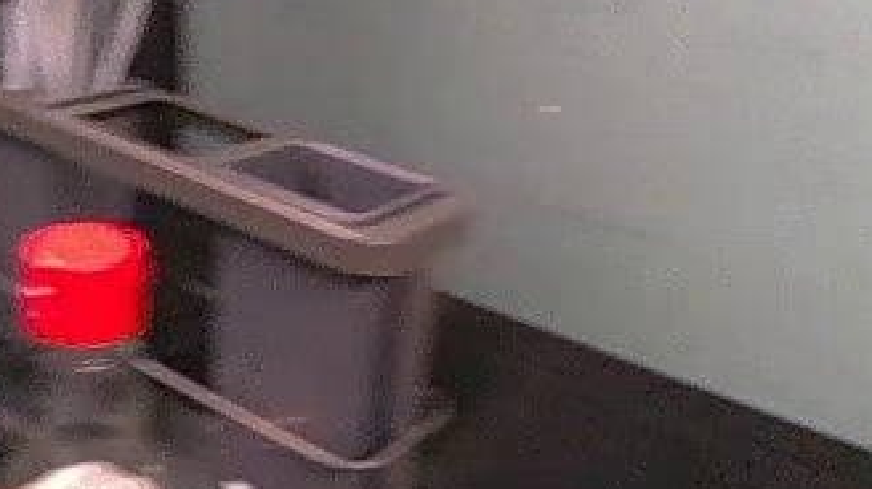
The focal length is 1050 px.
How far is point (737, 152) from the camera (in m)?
0.824
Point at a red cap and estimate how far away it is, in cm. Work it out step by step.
Position in the image: (86, 275)
Endpoints: (19, 284), (150, 284)
Size in the image = 150 − 19 = 131 px
Physical size ≈ 3.2 cm
Depth = focal length × physical size / size in the image = 1050 × 3.2 / 131 = 25.6 cm
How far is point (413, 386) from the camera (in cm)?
35.8
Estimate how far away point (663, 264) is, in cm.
88.3
